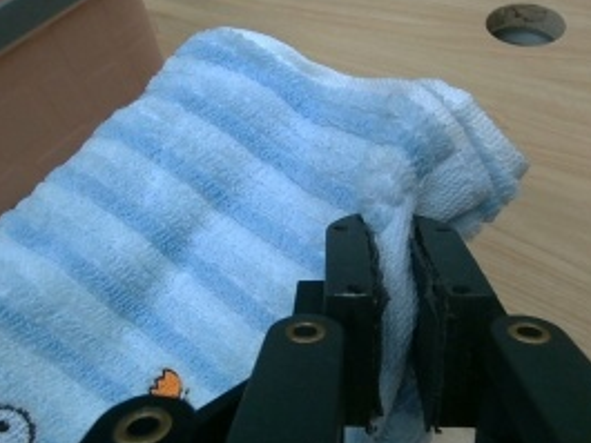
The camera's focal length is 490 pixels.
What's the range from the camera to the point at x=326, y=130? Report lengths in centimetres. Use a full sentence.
The depth of the point at x=326, y=130 is 11.9 cm.
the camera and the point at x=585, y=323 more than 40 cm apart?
No
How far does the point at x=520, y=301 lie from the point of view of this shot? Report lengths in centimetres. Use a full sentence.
The point at x=520, y=301 sits 18.8 cm from the camera.
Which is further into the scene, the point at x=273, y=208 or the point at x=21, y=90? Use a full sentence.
Of the point at x=273, y=208 and the point at x=21, y=90, the camera is farther from the point at x=21, y=90.
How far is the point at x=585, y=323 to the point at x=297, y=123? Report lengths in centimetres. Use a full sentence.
The actual distance between the point at x=585, y=323 and the point at x=297, y=123 is close to 13.9 cm.
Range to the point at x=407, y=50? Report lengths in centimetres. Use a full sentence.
The point at x=407, y=50 has a depth from the camera of 30.0 cm.
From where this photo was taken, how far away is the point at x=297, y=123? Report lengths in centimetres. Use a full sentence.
The point at x=297, y=123 lies at roughly 12.5 cm from the camera.
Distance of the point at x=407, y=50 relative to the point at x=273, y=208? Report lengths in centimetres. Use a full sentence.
The point at x=273, y=208 and the point at x=407, y=50 sit about 22.2 cm from each other.
